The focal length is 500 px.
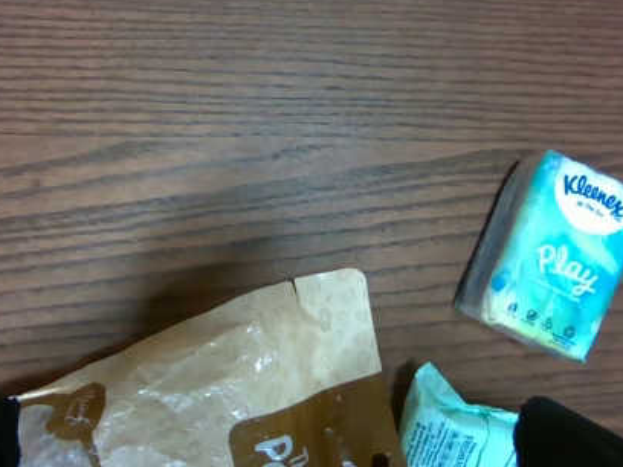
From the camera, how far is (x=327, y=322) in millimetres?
189

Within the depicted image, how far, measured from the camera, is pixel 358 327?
0.638ft

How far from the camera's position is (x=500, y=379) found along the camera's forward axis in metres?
0.228

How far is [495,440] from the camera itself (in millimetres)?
195

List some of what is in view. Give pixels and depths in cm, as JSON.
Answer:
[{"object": "pale blue Kleenex pack", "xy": [555, 257], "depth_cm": 20.1}, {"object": "teal packet", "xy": [460, 447], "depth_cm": 19.5}]

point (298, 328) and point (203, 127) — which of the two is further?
point (203, 127)

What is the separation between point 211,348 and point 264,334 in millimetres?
20

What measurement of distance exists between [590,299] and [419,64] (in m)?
0.122

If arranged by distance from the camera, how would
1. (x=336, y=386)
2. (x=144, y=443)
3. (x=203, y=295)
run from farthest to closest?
(x=203, y=295) → (x=336, y=386) → (x=144, y=443)

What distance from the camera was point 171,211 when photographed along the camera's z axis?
0.209m

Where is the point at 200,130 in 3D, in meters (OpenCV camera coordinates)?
(-0.048, -0.044, 0.211)

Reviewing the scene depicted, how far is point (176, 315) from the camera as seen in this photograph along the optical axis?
0.209 meters

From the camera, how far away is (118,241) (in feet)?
0.676

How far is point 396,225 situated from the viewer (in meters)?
0.222

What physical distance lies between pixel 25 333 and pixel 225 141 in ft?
0.386

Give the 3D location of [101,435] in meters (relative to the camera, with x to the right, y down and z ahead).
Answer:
(-0.072, 0.070, 0.164)

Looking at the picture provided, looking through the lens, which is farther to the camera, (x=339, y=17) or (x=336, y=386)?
(x=339, y=17)

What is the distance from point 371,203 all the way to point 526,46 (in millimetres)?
102
